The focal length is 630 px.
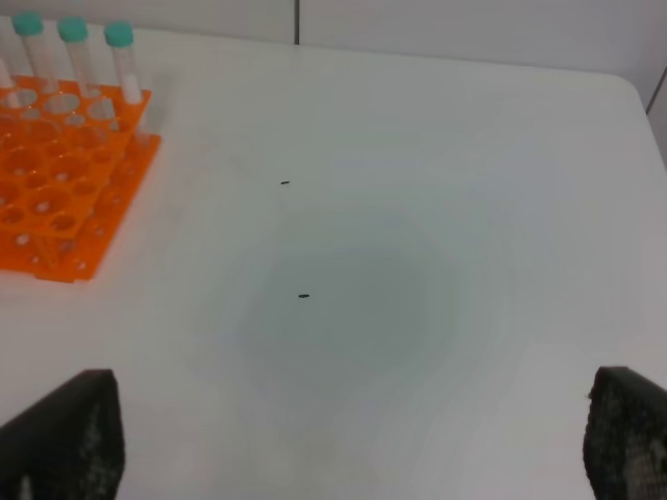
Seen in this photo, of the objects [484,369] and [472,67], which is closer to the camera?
[484,369]

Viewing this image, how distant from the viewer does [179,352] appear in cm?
42.9

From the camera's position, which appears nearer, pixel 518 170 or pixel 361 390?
pixel 361 390

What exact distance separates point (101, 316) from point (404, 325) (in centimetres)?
21.2

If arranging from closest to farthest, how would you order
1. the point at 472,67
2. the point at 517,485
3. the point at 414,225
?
the point at 517,485, the point at 414,225, the point at 472,67

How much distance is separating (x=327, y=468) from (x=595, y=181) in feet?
1.133

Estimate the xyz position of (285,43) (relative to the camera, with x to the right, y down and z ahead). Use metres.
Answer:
(-0.054, -0.220, 0.677)

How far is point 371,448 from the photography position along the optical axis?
391 mm

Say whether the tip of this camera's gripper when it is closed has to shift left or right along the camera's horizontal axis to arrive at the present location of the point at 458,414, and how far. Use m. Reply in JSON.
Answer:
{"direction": "right", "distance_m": 0.076}

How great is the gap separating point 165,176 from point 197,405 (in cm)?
21.7

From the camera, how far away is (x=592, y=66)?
659mm

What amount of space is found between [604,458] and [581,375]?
341 mm

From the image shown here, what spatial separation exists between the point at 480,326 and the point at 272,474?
0.178 m

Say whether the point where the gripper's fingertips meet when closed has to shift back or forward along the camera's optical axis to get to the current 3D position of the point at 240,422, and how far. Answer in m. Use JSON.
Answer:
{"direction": "forward", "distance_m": 0.278}

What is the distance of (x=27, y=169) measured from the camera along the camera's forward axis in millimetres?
458

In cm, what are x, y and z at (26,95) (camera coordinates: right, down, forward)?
(-23.6, -11.9, 49.0)

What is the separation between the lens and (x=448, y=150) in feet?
1.887

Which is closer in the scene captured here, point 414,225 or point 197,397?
point 197,397

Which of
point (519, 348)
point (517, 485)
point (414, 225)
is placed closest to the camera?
point (517, 485)

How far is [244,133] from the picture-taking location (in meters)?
0.578

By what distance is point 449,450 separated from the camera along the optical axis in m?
0.392

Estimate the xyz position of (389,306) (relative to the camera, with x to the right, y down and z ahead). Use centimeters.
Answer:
(3.9, 4.1, 46.0)

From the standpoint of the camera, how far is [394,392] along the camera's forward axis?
41.6 centimetres

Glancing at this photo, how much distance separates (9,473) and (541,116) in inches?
23.75

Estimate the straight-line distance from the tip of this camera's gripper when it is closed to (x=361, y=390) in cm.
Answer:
30.3

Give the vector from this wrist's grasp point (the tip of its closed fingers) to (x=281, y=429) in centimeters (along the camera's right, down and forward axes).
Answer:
(-3.6, 8.1, 27.6)

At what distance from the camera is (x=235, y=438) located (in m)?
0.392
